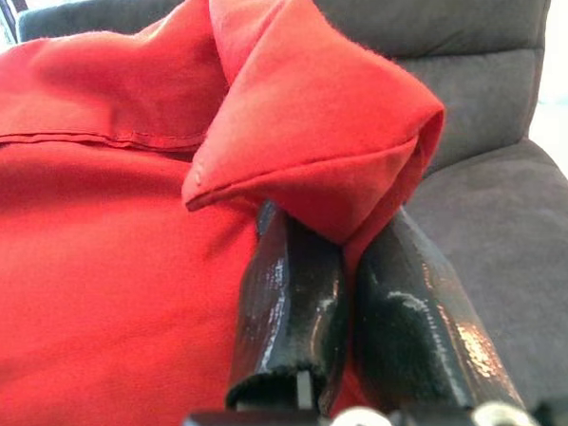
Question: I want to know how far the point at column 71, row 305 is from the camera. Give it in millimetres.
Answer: 86

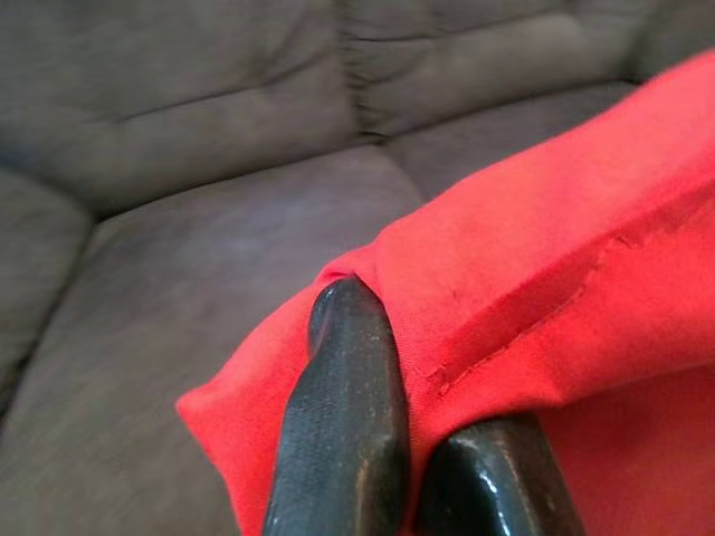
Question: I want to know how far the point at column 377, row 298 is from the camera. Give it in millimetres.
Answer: 74

